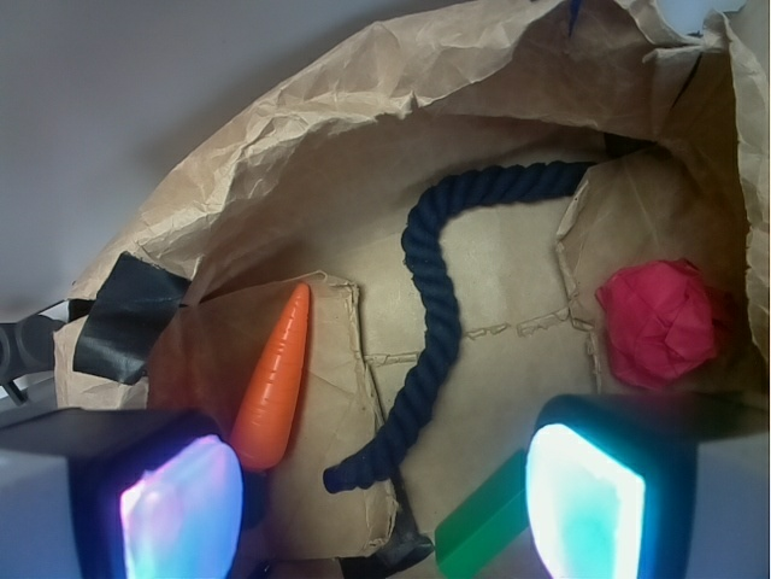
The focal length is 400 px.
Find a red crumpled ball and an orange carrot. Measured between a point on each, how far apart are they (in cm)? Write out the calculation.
Red crumpled ball: at (659, 325), depth ≈ 14.1 cm
Orange carrot: at (274, 380), depth ≈ 19.9 cm
Difference in the image plane ≈ 15.8 cm
Depth difference = 19.9 − 14.1 = 5.8 cm
Distance = √(difference in the image plane² + depth difference²) = √(15.8² + 5.8²) = 16.8 cm
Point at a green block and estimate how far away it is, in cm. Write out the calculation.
Pixel: (482, 530)
Edges: (469, 497), (511, 542)
Span in the image = √((511 − 469)² + (542 − 497)²) = 62 px
Actual span ≈ 2.8 cm
Depth = focal length × actual span ÷ span in the image = 400 × 2.8 ÷ 62 = 18.1 cm
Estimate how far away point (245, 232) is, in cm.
20.0
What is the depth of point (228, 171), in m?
0.117
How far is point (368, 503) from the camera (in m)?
0.195
